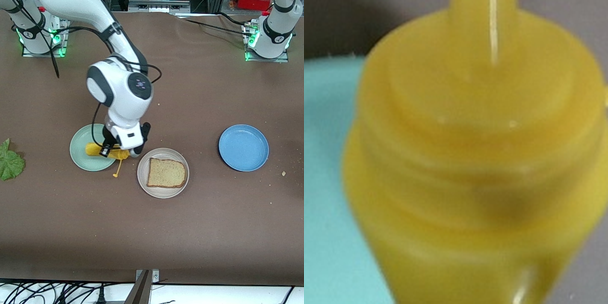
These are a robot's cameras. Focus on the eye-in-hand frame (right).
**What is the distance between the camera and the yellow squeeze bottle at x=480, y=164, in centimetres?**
11.2 cm.

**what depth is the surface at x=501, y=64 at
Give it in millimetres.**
127 mm.

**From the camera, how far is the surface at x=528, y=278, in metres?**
0.116 m.

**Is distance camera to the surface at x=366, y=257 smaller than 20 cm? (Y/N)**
N.

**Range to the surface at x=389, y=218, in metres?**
0.106 m.

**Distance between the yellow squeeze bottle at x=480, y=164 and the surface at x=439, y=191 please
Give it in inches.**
0.4 in.

